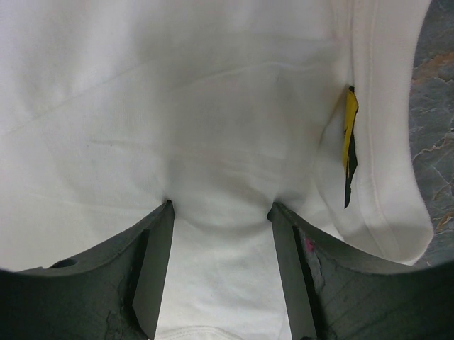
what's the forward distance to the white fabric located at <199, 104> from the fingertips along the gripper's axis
2.5 centimetres ahead.

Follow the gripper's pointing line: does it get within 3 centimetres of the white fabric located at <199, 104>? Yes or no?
No

